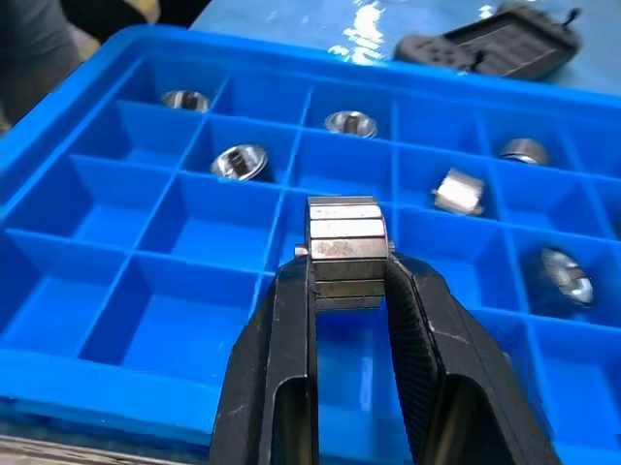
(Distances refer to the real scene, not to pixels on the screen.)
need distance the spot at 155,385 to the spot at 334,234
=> 6.4 centimetres.
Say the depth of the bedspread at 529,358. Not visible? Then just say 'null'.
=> null
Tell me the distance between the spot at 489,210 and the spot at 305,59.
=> 12.3 centimetres.
